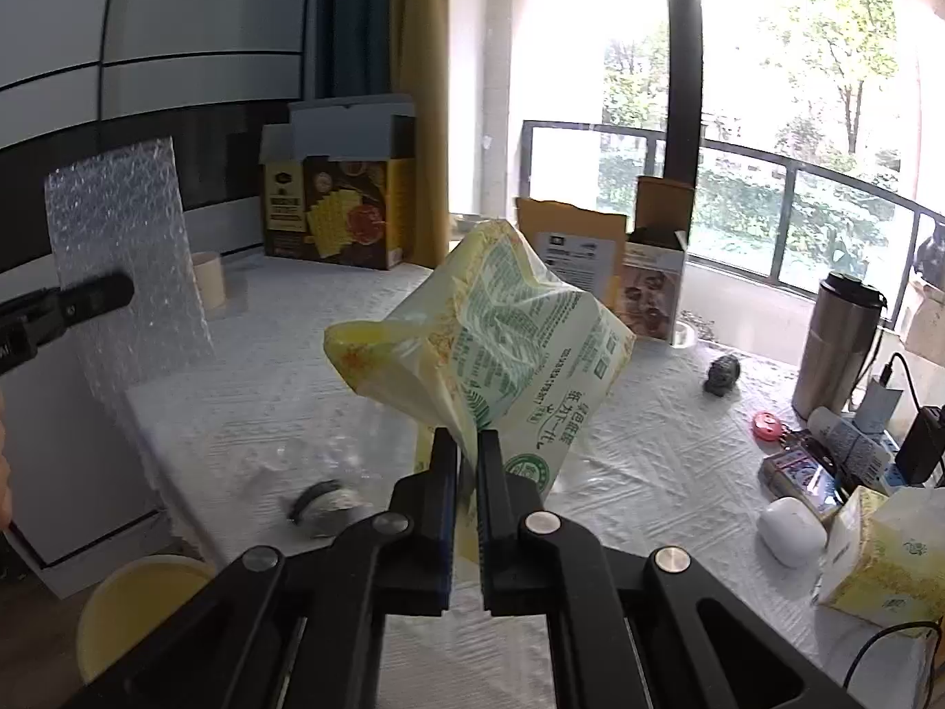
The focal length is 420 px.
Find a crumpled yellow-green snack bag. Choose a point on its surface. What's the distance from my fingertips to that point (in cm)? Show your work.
Where the fingertips would meet: at (465, 444), depth ≈ 12.9 cm
Crumpled yellow-green snack bag: at (497, 351), depth ≈ 12.8 cm
Forward = object depth - fingertip depth = 12.8 - 12.9 = -0.1 cm
Right of the fingertips ≈ 1.0 cm
Down from the fingertips ≈ -2.9 cm
Straight-line distance = sqrt(forward^2 + right^2 + down^2) = sqrt((-0.1)^2 + 1.0^2 + (-2.9)^2) = 3.1 cm
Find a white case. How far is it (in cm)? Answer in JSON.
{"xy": [792, 531], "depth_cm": 21.2}
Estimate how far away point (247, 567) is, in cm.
6.1
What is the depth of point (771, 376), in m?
0.453
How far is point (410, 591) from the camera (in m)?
0.065
